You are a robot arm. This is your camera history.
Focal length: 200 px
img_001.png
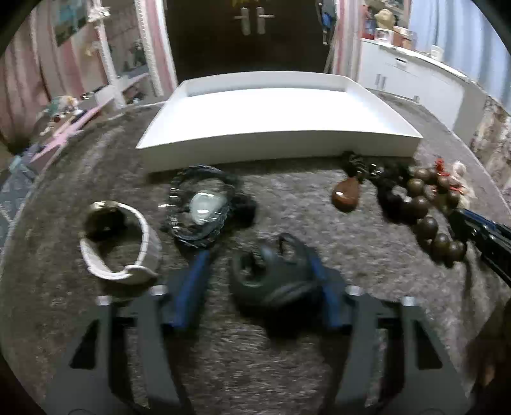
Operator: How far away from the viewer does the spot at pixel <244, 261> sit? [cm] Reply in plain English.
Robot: The camera sees the spot at pixel <244, 261> at a depth of 9.7 cm.
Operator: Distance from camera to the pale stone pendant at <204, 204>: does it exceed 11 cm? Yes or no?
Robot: yes
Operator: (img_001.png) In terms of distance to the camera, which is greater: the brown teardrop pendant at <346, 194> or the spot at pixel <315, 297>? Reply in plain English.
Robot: Ranking the brown teardrop pendant at <346, 194> and the spot at pixel <315, 297> by depth, the farther comes out as the brown teardrop pendant at <346, 194>.
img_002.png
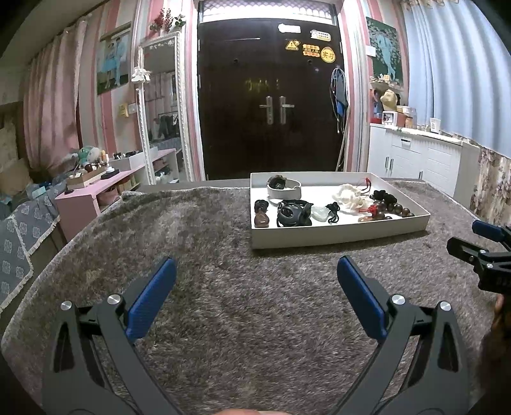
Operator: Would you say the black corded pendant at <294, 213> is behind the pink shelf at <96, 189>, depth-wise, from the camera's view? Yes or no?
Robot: no
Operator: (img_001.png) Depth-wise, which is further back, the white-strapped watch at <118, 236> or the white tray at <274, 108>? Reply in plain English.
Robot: Given the white-strapped watch at <118, 236> and the white tray at <274, 108>, the farther one from the lens is the white tray.
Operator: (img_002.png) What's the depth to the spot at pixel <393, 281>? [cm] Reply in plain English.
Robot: The z-distance from the camera to the spot at pixel <393, 281> is 18.2 cm.
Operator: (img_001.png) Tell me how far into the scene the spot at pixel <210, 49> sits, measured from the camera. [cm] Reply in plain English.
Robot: The camera sees the spot at pixel <210, 49> at a depth of 125.9 cm.
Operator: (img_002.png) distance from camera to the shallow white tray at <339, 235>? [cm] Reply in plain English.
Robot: Looking through the camera, the shallow white tray at <339, 235> is about 25.7 cm away.
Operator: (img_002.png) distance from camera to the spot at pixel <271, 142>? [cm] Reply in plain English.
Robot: From where the picture was taken, the spot at pixel <271, 142> is about 181.0 cm away.
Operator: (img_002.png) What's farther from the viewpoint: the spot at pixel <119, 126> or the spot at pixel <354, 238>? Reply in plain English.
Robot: Of the two, the spot at pixel <119, 126> and the spot at pixel <354, 238>, the farther is the spot at pixel <119, 126>.
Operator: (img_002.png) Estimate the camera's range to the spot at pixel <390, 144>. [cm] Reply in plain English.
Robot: By my estimate, the spot at pixel <390, 144> is 121.6 cm from the camera.
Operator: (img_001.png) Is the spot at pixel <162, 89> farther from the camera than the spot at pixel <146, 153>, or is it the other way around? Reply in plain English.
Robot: Of the spot at pixel <162, 89> and the spot at pixel <146, 153>, the more distant from the viewpoint is the spot at pixel <162, 89>.
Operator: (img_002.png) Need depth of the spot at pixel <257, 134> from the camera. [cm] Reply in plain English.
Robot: The spot at pixel <257, 134> sits 177.8 cm from the camera.
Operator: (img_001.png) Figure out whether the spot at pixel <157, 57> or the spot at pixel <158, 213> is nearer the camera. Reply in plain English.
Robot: Looking at the spot at pixel <158, 213> and the spot at pixel <157, 57>, the camera sits closer to the spot at pixel <158, 213>.
